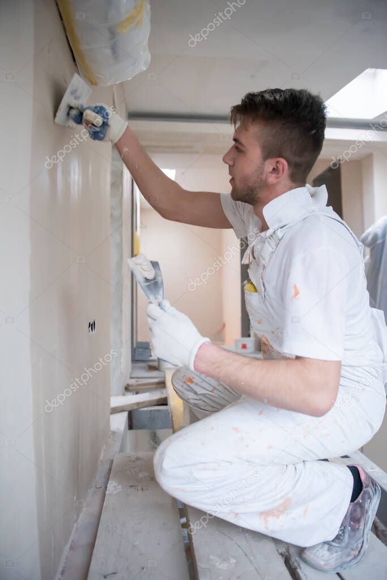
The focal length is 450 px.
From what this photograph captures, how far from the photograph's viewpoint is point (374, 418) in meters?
1.38

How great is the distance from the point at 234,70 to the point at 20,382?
9.67ft

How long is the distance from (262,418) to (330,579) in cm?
44

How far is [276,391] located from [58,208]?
75cm

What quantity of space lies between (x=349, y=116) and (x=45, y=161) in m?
3.71

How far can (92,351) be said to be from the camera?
1873mm

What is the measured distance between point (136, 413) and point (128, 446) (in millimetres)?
251

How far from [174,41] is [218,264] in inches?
241

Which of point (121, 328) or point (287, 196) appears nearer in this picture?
point (287, 196)

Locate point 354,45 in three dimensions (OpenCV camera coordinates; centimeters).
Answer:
(96, -147, 272)

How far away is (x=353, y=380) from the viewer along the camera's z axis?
1.38 metres

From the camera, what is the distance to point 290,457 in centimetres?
132

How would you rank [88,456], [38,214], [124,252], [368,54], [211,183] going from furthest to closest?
[211,183], [124,252], [368,54], [88,456], [38,214]

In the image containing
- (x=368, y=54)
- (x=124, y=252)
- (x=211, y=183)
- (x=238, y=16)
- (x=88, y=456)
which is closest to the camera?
(x=88, y=456)

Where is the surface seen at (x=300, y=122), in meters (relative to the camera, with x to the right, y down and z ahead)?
(0.36, -0.56, 1.51)

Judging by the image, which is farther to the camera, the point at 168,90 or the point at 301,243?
the point at 168,90

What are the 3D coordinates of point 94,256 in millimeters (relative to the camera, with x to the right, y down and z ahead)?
(-412, -141, 1901)

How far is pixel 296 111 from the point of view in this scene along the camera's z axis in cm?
151

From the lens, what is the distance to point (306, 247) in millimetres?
1230

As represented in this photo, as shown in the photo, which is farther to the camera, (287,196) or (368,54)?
(368,54)

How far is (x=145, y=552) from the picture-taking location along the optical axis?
4.23 ft

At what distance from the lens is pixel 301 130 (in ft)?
4.98

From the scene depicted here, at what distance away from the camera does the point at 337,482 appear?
133 centimetres
